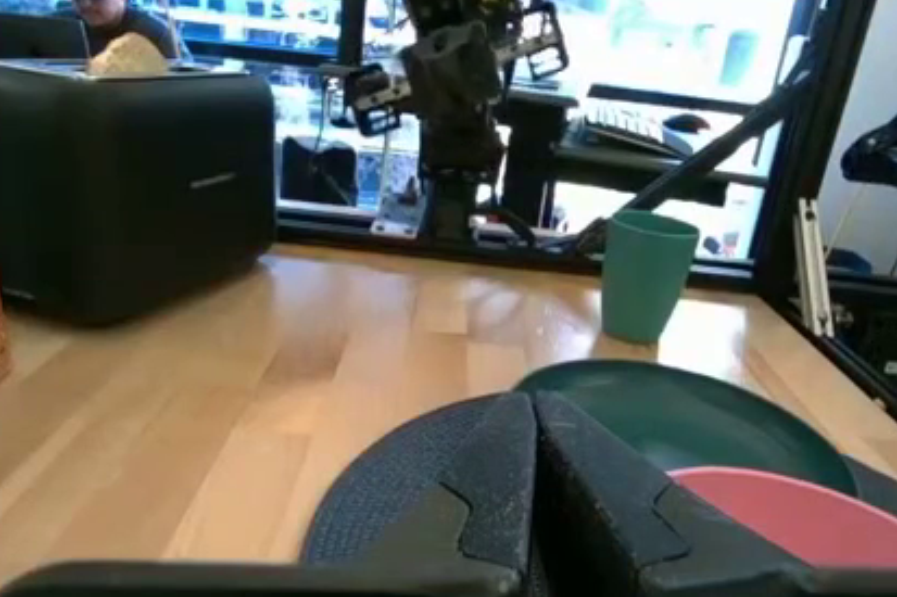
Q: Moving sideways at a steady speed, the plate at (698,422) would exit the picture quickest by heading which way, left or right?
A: right
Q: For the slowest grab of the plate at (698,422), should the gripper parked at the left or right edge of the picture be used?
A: left
